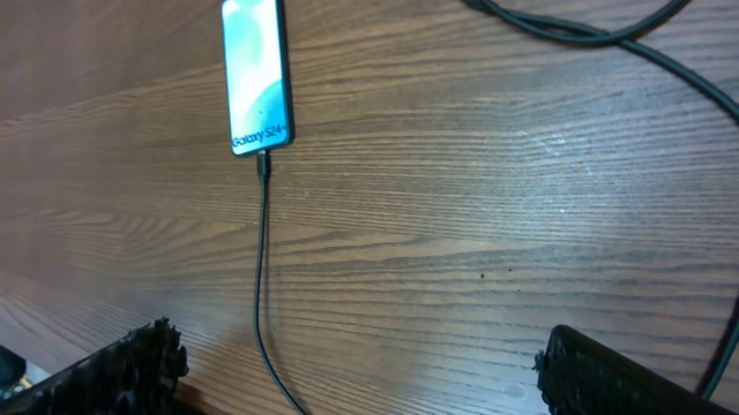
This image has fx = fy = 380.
Right now, the phone at (255, 36) is 13.0 inches from the gripper tips.
